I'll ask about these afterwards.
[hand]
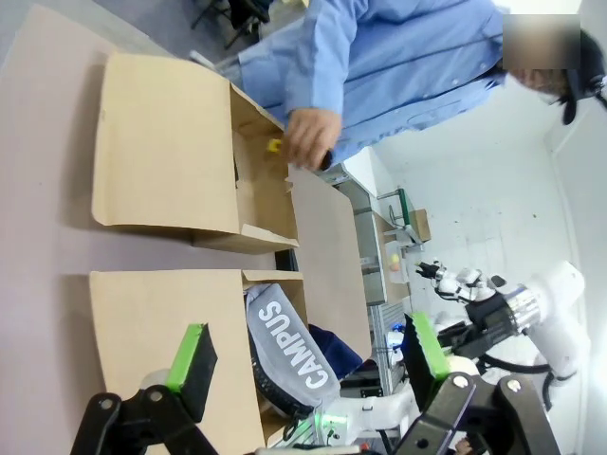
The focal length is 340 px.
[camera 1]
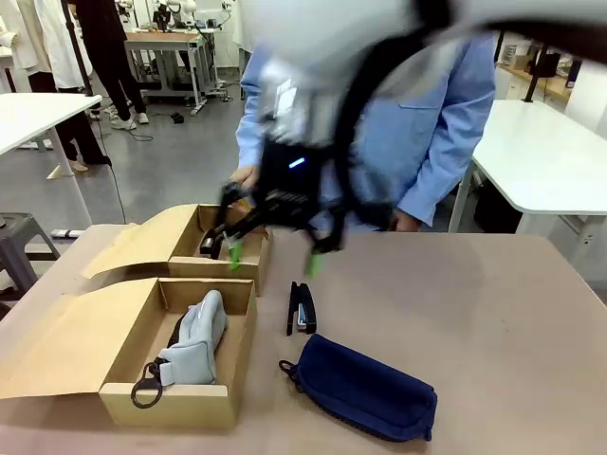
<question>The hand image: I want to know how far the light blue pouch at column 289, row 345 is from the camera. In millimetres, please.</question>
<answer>approx. 506mm</answer>
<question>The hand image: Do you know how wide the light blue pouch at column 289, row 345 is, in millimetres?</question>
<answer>approx. 91mm</answer>
